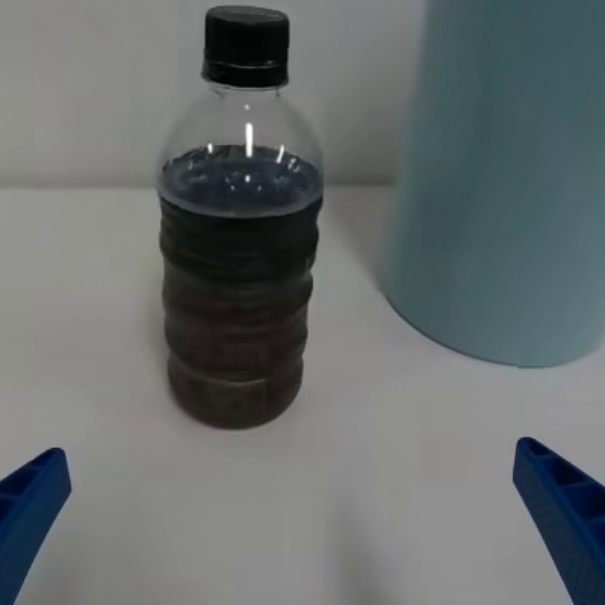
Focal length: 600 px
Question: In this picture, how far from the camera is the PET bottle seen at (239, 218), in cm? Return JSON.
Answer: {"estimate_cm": 22.0}

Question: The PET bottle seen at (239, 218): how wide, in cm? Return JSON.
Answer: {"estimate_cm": 6.3}

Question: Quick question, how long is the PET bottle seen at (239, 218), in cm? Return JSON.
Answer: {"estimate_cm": 18.3}

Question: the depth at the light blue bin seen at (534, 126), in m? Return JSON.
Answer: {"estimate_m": 0.261}

